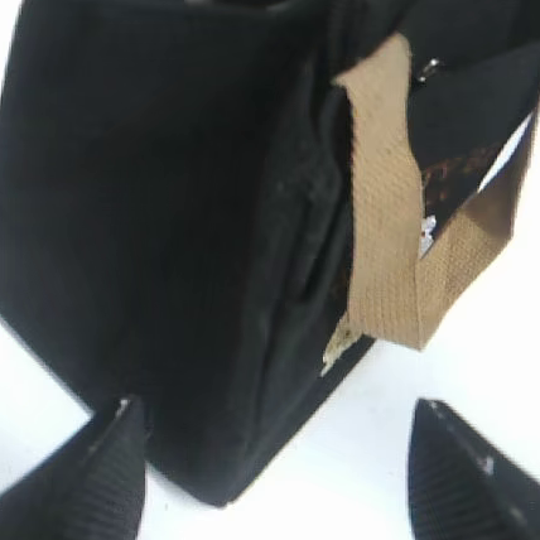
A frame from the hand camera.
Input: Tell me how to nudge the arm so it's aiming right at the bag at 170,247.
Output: left 33 mm, up 11 mm
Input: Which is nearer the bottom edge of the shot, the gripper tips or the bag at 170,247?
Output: the gripper tips
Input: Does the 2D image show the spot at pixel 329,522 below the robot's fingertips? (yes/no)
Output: yes
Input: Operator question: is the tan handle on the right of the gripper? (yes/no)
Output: yes
